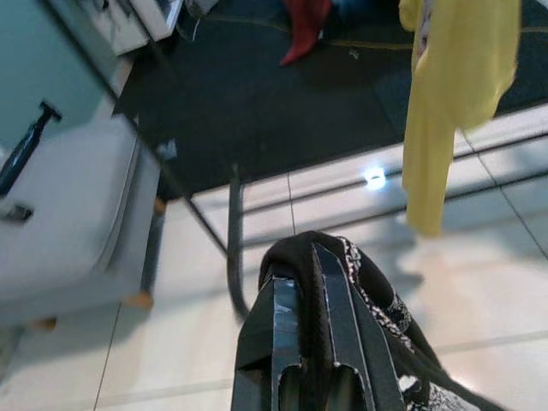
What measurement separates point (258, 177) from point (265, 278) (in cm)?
99.0

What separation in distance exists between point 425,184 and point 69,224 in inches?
25.85

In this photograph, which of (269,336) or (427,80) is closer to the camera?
(269,336)

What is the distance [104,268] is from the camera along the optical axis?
72.3cm

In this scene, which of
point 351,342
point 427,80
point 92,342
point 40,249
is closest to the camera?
point 351,342

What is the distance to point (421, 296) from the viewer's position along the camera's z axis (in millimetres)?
732

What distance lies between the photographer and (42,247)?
63.3 cm

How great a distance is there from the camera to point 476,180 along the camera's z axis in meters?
0.861

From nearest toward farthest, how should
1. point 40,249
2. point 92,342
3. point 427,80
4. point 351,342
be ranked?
point 351,342 < point 427,80 < point 40,249 < point 92,342

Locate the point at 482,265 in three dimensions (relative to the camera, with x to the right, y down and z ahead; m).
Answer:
(0.440, 0.128, 0.738)

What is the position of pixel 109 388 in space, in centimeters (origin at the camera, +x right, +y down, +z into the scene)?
(-38.3, 42.1, 80.0)

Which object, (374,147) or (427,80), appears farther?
(374,147)

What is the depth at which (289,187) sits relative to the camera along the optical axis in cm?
101.1

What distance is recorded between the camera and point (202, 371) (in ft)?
2.486

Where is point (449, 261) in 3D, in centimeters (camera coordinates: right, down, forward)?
(38.2, 12.3, 76.2)

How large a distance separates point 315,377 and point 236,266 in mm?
820

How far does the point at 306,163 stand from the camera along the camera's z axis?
1.046 meters

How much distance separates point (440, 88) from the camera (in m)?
0.446

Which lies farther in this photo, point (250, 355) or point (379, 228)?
point (379, 228)

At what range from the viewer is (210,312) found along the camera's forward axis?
2.758ft

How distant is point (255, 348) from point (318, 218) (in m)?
0.852

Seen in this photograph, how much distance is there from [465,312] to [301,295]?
737mm

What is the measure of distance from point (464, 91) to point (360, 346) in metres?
0.454
